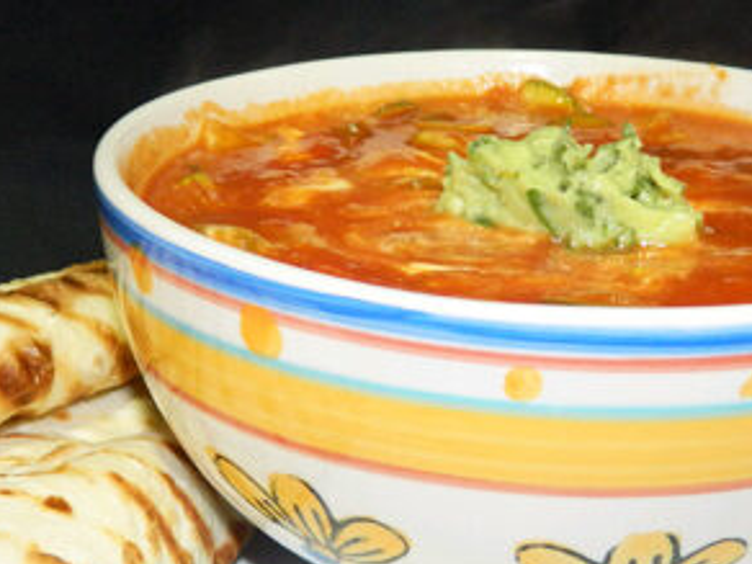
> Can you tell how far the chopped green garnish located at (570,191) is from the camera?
14.3 inches
